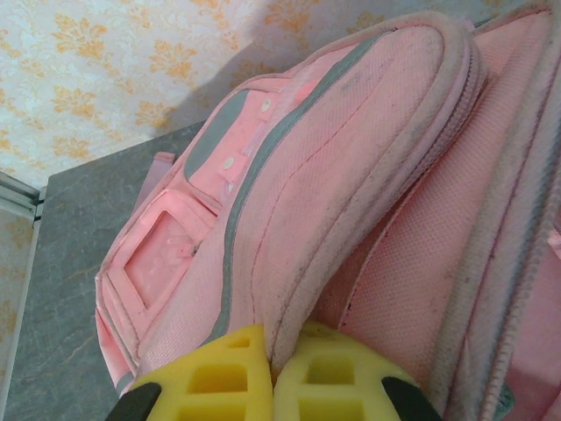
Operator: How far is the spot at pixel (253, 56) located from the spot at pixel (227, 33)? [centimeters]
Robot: Looks like 4.2 centimeters.
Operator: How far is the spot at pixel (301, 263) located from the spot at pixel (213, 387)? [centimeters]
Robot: Looks like 3.1 centimeters.
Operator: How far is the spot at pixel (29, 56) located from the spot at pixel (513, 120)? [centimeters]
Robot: Looks like 45.2 centimeters.
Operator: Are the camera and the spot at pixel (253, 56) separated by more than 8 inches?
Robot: yes
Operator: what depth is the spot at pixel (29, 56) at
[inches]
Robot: Roughly 14.4 inches.
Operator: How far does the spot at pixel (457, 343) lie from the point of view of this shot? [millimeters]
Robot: The spot at pixel (457, 343) sits about 73 millimeters away.
